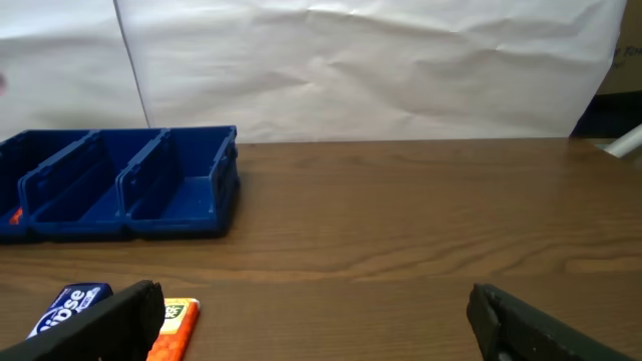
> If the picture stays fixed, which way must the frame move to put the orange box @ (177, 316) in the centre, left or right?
left
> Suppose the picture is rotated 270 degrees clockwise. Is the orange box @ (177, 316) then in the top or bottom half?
bottom
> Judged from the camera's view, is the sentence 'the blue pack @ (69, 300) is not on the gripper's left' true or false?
false
